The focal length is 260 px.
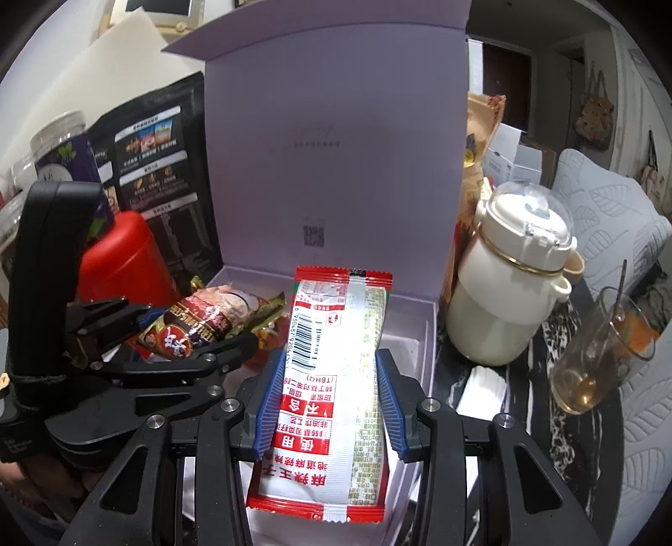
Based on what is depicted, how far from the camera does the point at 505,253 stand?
0.150m

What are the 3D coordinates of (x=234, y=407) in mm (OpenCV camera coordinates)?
(-32, 40, 76)

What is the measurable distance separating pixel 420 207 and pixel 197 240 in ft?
0.776

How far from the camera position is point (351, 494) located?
8.1 centimetres

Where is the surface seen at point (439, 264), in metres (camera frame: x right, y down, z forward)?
(0.085, -0.017, 0.190)

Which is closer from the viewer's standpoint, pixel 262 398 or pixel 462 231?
pixel 262 398

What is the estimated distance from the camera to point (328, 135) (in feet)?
0.541

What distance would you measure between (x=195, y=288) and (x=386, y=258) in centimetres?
14.6

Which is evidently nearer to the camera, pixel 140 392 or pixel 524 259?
pixel 140 392

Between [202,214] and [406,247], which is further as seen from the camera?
[202,214]

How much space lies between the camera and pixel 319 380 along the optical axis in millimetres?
114

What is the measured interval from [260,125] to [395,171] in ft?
0.372

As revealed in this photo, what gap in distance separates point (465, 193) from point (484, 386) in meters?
0.158

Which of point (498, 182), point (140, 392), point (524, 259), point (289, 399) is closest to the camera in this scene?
point (140, 392)

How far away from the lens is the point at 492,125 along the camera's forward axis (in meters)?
0.120

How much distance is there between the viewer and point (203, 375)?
0.362 feet

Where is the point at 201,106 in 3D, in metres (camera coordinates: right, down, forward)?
(-0.130, -0.183, 0.191)

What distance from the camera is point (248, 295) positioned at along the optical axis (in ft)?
0.549

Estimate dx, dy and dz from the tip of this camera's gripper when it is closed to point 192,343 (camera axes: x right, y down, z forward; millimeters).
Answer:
(-80, -4, 1)

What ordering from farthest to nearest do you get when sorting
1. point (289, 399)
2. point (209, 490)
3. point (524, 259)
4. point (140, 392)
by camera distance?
1. point (524, 259)
2. point (289, 399)
3. point (140, 392)
4. point (209, 490)

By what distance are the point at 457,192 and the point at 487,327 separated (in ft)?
0.358

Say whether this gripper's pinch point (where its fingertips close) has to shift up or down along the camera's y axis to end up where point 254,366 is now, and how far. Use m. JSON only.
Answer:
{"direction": "down", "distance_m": 0.028}

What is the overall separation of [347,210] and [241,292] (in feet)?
0.324

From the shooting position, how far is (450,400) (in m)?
0.195

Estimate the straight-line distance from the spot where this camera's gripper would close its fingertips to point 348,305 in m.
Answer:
0.029

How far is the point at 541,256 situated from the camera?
128mm

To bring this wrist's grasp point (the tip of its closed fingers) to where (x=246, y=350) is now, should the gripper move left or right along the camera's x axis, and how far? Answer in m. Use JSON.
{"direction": "left", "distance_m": 0.054}
